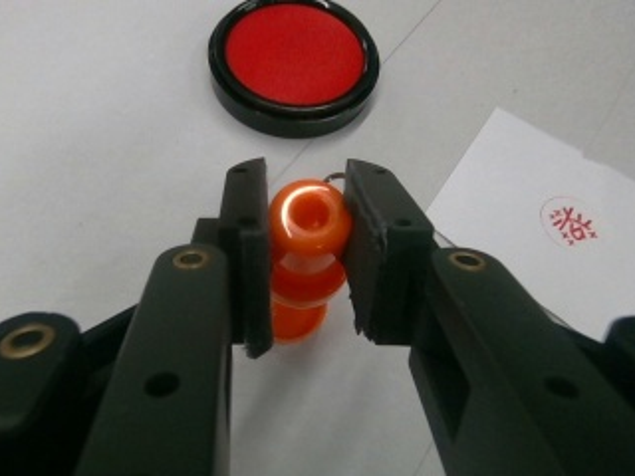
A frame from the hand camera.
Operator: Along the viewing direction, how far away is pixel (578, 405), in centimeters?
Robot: Around 5.4cm
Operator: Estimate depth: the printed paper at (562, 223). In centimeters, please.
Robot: Around 17.2cm
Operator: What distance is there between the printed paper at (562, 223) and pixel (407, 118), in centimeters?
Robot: Around 7.1cm
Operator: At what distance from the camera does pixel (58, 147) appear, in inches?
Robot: Around 5.9in
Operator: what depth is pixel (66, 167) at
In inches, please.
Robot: Around 5.8in
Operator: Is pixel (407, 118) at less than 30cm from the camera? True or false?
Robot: True
